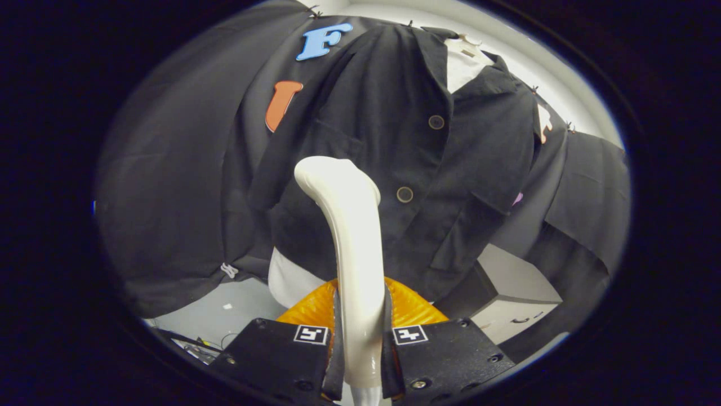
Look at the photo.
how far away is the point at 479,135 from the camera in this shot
~20.4 cm

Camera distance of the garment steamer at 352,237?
~11.2 cm

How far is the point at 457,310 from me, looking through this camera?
~26.3 cm

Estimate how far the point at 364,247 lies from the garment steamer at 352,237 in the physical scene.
~1.1 cm

